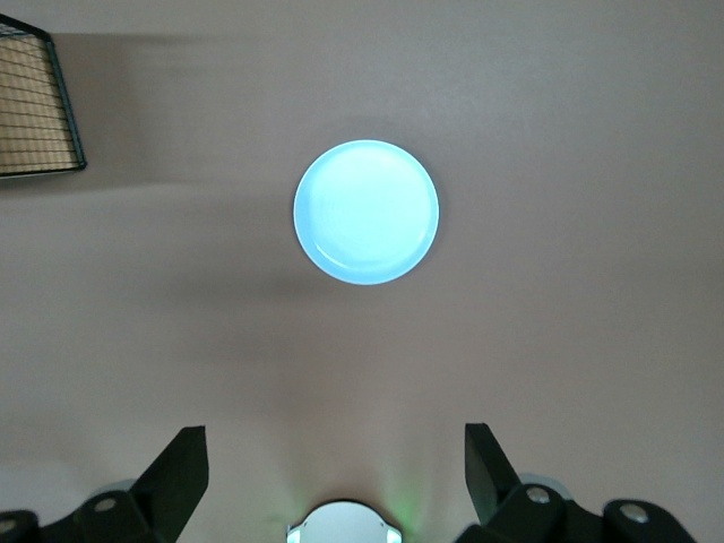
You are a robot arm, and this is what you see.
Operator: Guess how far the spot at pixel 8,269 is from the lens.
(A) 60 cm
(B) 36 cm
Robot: A
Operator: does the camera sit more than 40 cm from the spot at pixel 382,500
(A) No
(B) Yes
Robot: B
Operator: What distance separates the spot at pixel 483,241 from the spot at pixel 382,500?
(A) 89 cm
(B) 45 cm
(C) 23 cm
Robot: B
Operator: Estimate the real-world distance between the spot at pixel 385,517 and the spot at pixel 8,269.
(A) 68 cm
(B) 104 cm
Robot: A
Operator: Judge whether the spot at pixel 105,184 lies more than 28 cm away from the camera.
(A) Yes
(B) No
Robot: A
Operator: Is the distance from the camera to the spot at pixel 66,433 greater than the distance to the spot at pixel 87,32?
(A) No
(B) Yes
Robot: B
